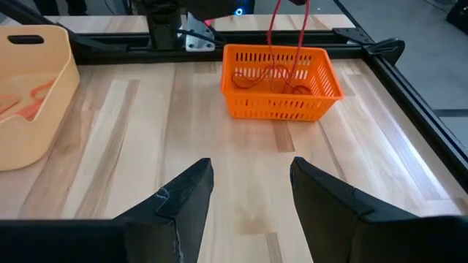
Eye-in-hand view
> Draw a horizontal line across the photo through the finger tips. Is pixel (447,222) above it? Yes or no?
No.
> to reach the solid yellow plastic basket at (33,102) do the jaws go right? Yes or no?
No.
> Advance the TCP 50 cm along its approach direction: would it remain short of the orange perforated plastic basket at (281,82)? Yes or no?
No.
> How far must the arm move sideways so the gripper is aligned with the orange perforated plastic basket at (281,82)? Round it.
Right 7 cm.
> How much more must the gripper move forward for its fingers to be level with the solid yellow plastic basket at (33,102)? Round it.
23 cm.
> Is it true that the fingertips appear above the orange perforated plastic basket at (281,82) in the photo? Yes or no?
No.
